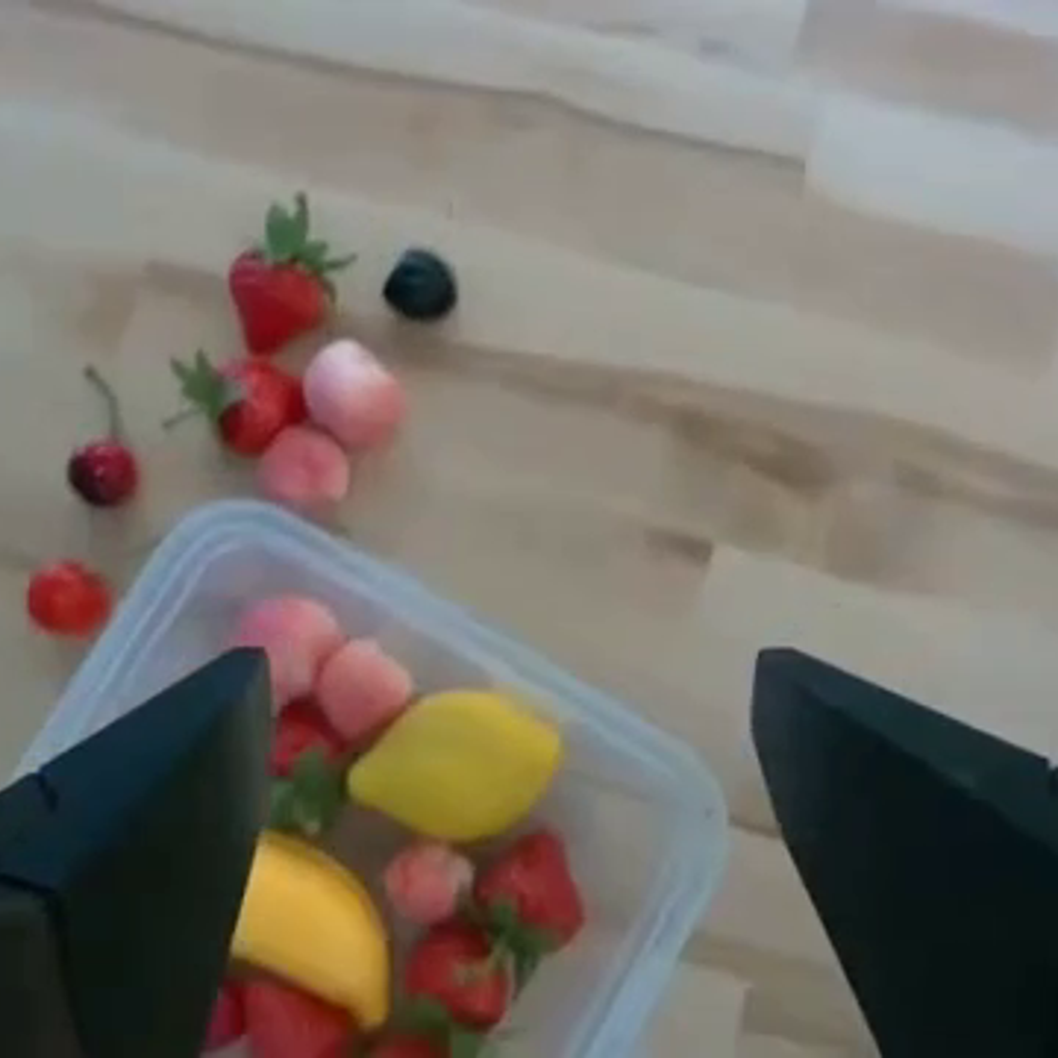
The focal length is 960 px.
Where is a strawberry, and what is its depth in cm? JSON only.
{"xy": [280, 268], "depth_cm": 31.7}
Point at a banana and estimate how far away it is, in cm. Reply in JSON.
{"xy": [312, 936], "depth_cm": 27.1}
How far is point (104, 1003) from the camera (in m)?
0.06
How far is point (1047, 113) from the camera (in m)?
0.35
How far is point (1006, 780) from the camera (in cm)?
7.3
